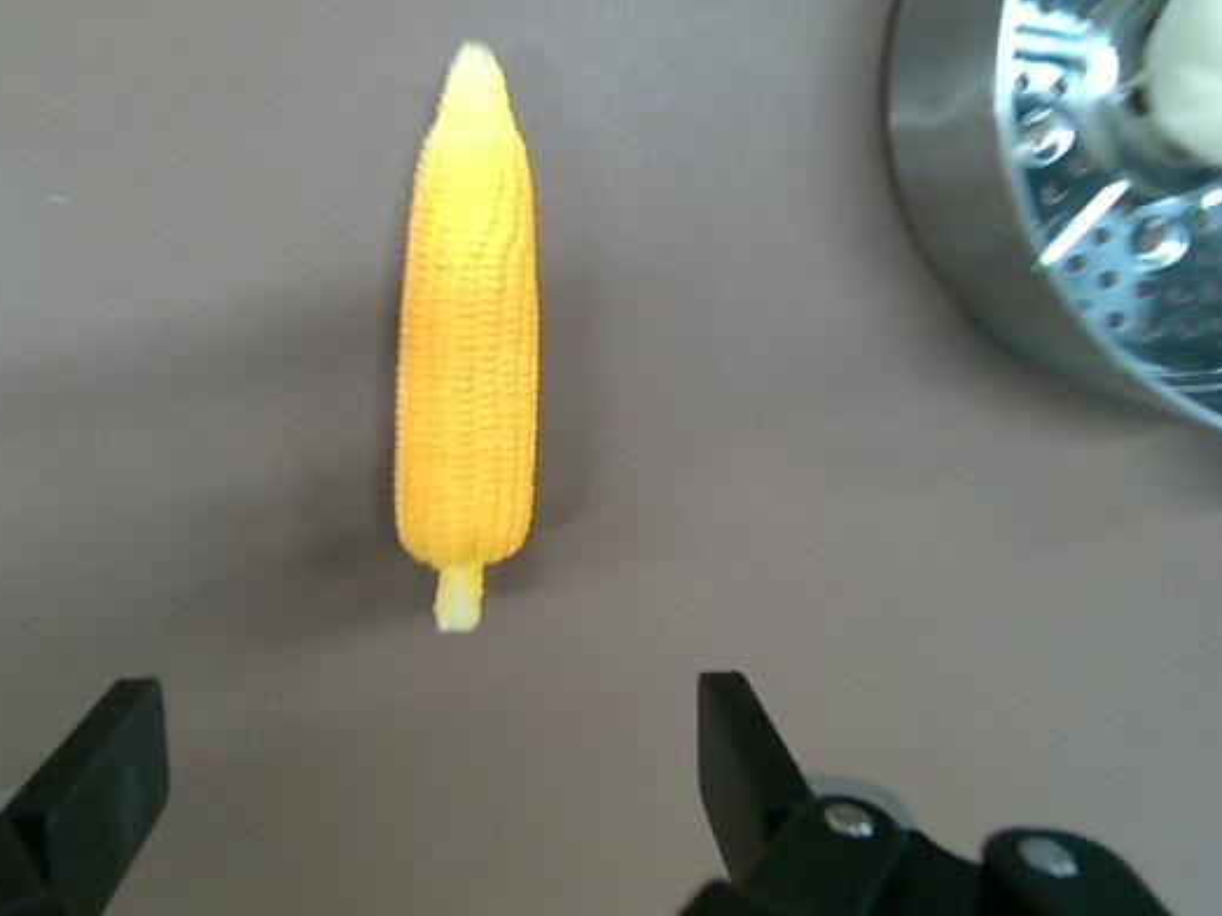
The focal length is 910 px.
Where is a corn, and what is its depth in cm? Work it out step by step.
Location: (470, 302)
Edges: (461, 630), (475, 46)
Size in pixels = √((475 - 461)² + (630 - 46)²) = 584 px
True size ≈ 20.3 cm
Depth = focal length · true size / size in pixels = 910 · 20.3 / 584 = 31.6 cm
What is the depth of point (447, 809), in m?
0.372
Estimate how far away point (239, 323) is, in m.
0.330
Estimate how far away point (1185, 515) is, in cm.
34.6
